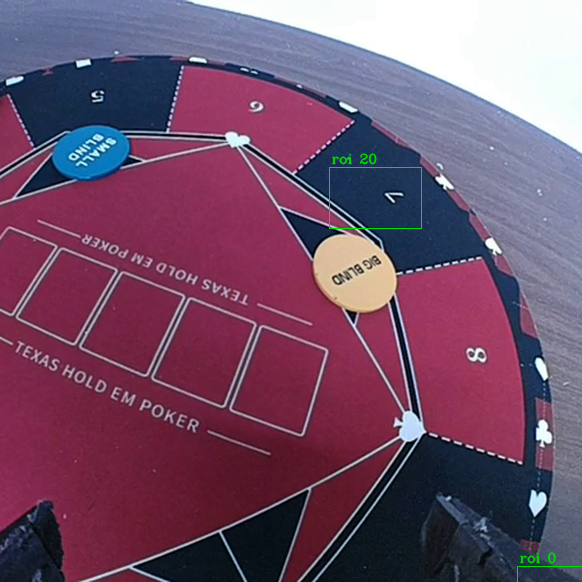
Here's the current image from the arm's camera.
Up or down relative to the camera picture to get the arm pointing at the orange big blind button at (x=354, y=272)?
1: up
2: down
1
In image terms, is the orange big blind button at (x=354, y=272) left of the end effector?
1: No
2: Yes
1
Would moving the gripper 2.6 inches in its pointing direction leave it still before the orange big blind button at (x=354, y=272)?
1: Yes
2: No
1
